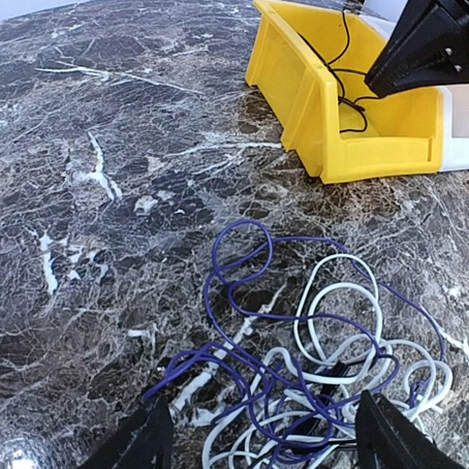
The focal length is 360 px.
How far forward until the jaws are level with the yellow bin @ (402, 141)?
19 cm

to point at the yellow bin @ (402, 141) how must the gripper move in left right and up down
11 cm to the right; 5 cm up

